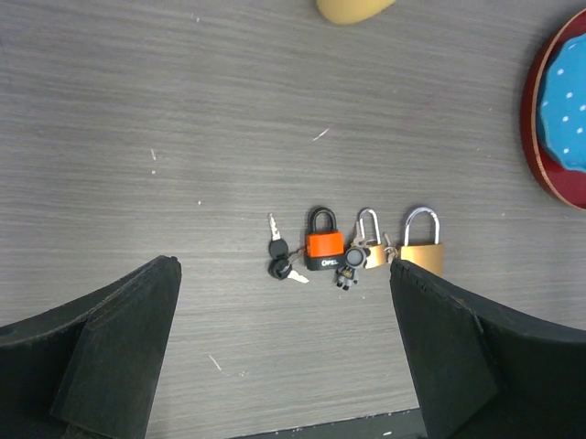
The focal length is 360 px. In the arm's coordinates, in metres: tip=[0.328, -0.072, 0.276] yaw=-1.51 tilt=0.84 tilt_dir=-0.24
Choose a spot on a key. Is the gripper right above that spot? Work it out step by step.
Key: at (277, 246)
Going straight down, the gripper lands at: (214, 218)
Offset right in the picture: about 0.070 m
Offset up in the picture: about -0.033 m
Picture right, in the arm's axes = (cos(yaw), sin(yaw)) = (cos(-1.51), sin(-1.51)) = (0.061, -0.998)
Picture up, in the arm's axes = (-sin(yaw), cos(yaw)) = (0.998, 0.061)
Move = offset right * picture right + offset up * picture up = 0.070 * (0.061, -0.998) + (-0.033) * (0.998, 0.061) = (-0.029, -0.072) m
New position = tip + move = (0.328, -0.072) + (-0.029, -0.072) = (0.299, -0.144) m
Length of the move = sqrt((-0.029)^2 + (-0.072)^2) = 0.078 m
Lined up (within 0.02 m)? 0.078 >= 0.02, so no
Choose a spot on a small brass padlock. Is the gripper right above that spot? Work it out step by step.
Small brass padlock: at (375, 246)
Going straight down, the gripper lands at: (214, 218)
Offset right in the picture: about 0.195 m
Offset up in the picture: about -0.039 m
Picture right, in the arm's axes = (cos(yaw), sin(yaw)) = (cos(-1.51), sin(-1.51)) = (0.061, -0.998)
Picture up, in the arm's axes = (-sin(yaw), cos(yaw)) = (0.998, 0.061)
Move = offset right * picture right + offset up * picture up = 0.195 * (0.061, -0.998) + (-0.039) * (0.998, 0.061) = (-0.027, -0.197) m
New position = tip + move = (0.328, -0.072) + (-0.027, -0.197) = (0.301, -0.269) m
Length of the move = sqrt((-0.027)^2 + (-0.197)^2) = 0.199 m
Lined up (within 0.02 m)? 0.199 >= 0.02, so no
